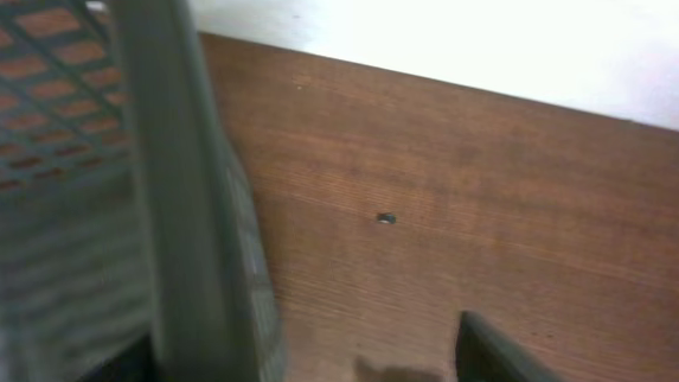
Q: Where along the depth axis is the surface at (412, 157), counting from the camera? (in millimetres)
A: 363
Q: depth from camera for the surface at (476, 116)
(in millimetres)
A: 371
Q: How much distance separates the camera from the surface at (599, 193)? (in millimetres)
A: 352
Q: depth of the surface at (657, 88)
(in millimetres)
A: 312
